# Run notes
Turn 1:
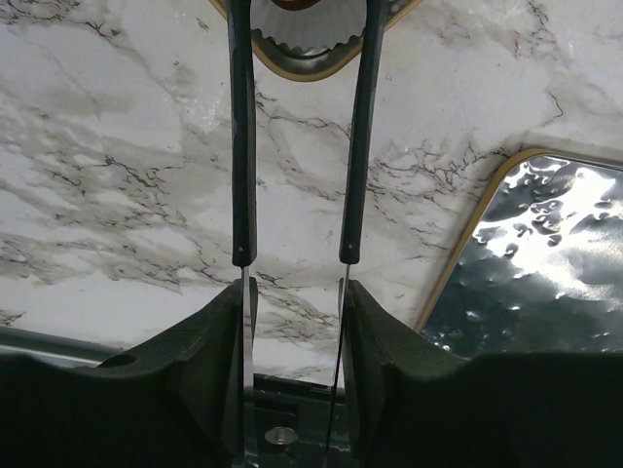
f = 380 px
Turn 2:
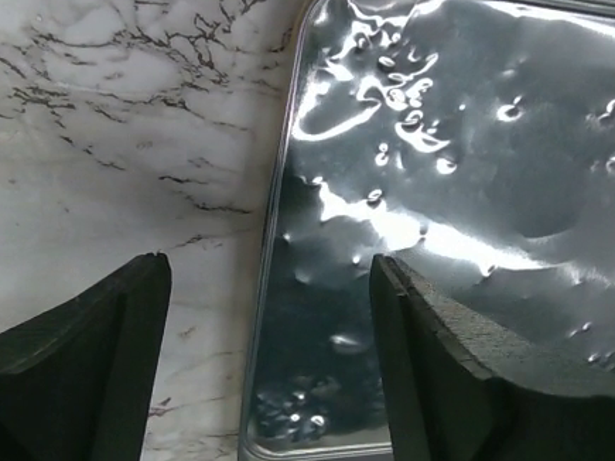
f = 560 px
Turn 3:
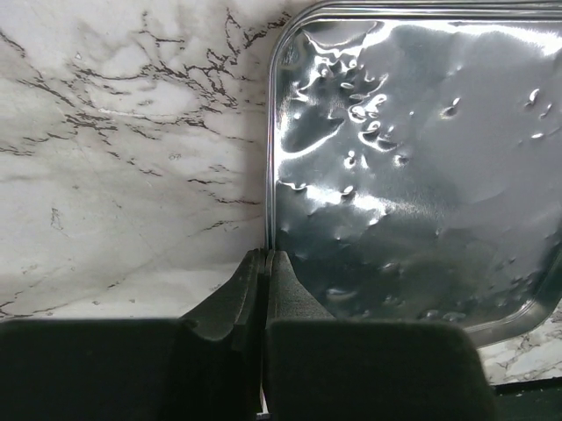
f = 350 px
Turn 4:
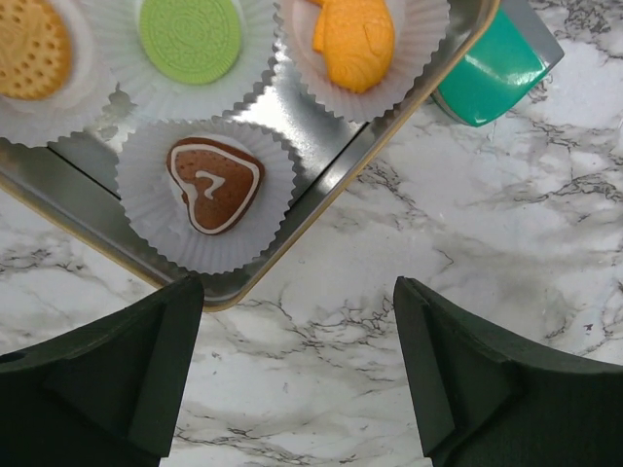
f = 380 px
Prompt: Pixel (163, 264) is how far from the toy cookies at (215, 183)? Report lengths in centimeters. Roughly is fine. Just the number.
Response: 5

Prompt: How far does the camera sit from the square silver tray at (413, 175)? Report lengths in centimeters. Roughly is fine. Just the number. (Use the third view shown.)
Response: 15

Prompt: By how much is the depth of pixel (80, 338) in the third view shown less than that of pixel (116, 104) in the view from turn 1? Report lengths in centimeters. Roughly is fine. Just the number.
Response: 16

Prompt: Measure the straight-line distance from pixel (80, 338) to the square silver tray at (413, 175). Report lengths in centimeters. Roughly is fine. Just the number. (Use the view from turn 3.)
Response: 14

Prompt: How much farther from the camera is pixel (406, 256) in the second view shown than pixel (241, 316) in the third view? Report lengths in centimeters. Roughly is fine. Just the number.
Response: 12

